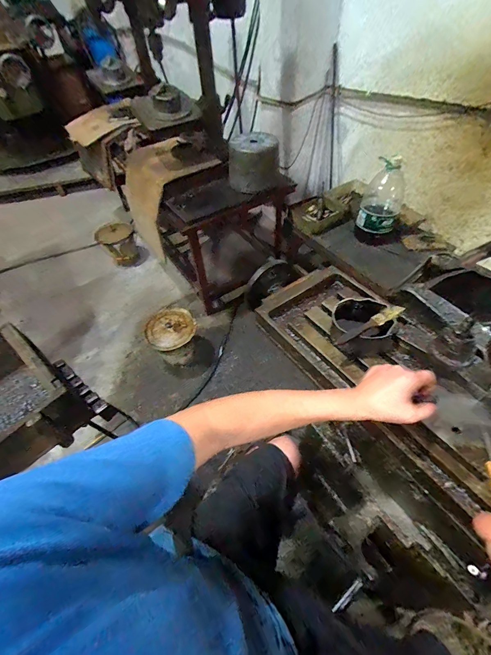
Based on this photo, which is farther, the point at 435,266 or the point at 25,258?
the point at 25,258

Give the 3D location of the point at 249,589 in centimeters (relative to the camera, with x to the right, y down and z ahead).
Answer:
(0.6, 42.1, 48.2)

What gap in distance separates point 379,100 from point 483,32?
472 mm

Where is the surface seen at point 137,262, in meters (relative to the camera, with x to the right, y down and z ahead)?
(-0.796, -0.474, 2.197)

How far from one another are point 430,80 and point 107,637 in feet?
6.508

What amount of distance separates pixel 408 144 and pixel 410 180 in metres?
0.173

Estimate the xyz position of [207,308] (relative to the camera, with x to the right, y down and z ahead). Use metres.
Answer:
(-0.232, -0.121, 1.853)

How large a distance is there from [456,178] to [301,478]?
5.175 feet

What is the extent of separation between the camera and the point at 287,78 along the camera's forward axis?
1679 millimetres

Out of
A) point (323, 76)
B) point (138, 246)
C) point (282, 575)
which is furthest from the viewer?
point (138, 246)

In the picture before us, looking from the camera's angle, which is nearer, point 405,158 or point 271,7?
point 405,158

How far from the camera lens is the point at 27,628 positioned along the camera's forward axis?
6.42 inches

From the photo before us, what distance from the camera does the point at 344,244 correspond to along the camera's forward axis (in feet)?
5.211

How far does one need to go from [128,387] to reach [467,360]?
151.1cm

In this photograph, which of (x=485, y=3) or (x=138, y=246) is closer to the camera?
(x=485, y=3)

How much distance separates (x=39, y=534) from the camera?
190 mm

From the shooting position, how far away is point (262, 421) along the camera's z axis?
1.208 feet

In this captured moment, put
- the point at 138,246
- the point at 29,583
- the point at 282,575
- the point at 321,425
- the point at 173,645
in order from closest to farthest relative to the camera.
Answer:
1. the point at 29,583
2. the point at 173,645
3. the point at 282,575
4. the point at 321,425
5. the point at 138,246

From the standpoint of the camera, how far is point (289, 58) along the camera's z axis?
5.187 feet

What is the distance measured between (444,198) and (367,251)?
46.6cm

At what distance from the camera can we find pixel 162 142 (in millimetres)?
1604

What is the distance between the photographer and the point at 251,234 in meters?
2.144

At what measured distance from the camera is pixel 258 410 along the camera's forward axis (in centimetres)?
37.6
